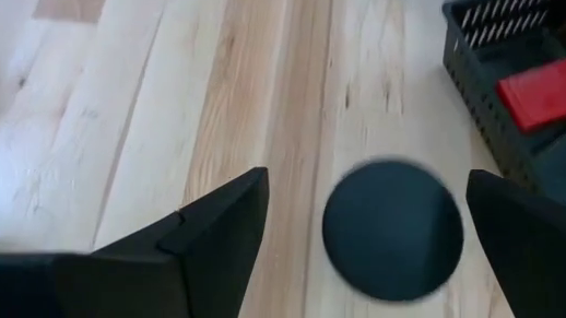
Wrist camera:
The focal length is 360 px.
**Question:** Which direction, right or left, would you tug the top cap at (392, 228) to get it farther from the middle of the image?
A: left
B: right
**Answer:** B: right

**Question:** After flipping this image so top swaps with bottom, is the red block at (554, 89) on the left or right?
A: left
B: right
**Answer:** B: right

**Question:** In a mirror-image copy of this picture, where would the top cap at (392, 228) be relative to the red block at (554, 89): left or right?
A: left
B: right
**Answer:** B: right

